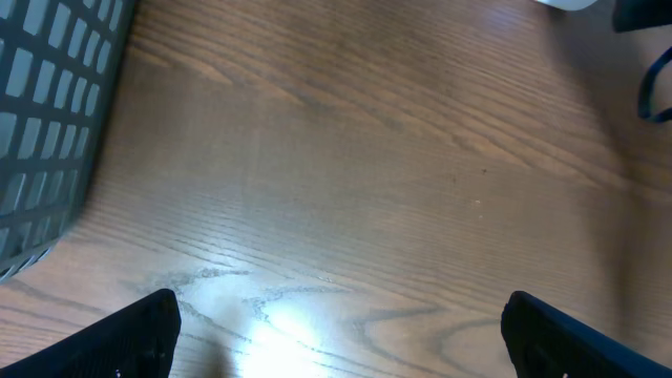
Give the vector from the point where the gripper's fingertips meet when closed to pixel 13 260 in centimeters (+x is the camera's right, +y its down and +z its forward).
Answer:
(-22.2, 1.5, 13.6)

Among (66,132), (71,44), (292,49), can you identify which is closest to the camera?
(71,44)

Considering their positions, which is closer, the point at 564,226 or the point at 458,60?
the point at 458,60

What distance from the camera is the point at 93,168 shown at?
330 mm

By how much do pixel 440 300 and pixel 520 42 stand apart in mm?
310

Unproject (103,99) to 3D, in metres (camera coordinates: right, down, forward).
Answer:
(-0.211, -0.081, 0.303)

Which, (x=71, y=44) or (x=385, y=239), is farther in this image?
(x=385, y=239)

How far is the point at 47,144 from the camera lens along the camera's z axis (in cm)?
23.2

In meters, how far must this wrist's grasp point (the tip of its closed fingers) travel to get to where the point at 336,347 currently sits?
0.316

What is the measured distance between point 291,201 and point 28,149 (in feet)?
0.692

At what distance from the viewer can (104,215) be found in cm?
33.5

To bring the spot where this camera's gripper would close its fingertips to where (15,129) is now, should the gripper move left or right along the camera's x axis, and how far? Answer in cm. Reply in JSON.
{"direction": "left", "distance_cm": 18.6}

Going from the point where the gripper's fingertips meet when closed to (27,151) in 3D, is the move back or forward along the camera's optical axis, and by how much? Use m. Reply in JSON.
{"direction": "forward", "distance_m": 0.118}

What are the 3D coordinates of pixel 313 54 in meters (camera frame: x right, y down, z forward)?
(-0.026, -0.141, 0.355)

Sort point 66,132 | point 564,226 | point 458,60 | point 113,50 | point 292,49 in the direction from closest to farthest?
point 66,132 < point 113,50 < point 292,49 < point 458,60 < point 564,226

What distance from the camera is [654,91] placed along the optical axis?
416 millimetres

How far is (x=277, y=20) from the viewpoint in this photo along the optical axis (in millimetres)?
347

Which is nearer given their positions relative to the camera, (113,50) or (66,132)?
(66,132)

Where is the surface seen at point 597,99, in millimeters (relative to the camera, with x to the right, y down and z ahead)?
(313, -109, 406)

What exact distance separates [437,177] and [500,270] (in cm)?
13.6

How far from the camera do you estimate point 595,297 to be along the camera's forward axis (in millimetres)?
423

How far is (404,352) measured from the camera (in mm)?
390

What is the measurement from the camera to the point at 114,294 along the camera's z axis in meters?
0.341

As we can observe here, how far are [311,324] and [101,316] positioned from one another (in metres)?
0.213

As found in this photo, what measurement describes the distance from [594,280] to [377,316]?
0.920ft

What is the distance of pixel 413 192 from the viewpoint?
380 millimetres

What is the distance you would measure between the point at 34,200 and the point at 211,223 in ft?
0.472
